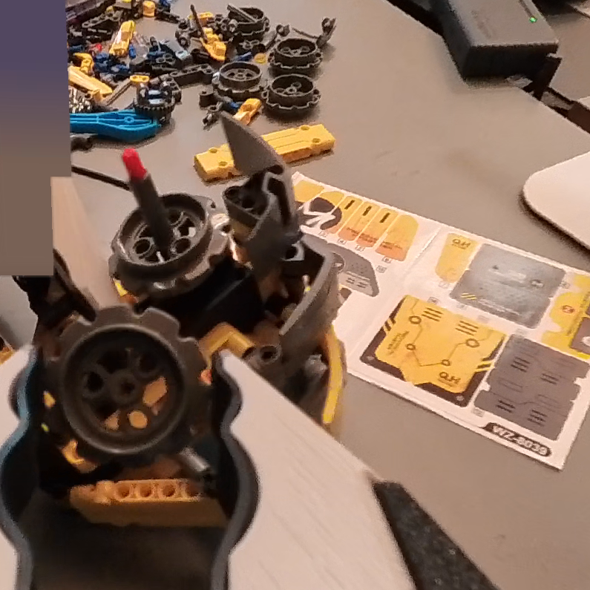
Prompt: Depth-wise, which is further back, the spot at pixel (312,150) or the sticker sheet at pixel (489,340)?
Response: The spot at pixel (312,150)

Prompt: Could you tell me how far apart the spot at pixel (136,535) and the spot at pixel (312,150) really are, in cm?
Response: ~28.3 centimeters

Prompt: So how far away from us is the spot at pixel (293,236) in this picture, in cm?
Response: ~20.5 centimeters

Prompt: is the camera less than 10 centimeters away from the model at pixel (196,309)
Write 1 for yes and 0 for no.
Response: 0

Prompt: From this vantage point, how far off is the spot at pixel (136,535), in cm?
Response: ~22.0 centimeters

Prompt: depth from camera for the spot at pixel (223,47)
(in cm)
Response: ~50.6 centimeters

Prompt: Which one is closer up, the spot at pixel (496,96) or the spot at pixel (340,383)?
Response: The spot at pixel (340,383)

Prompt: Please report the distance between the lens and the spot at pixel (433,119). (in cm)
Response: ~47.2 centimeters

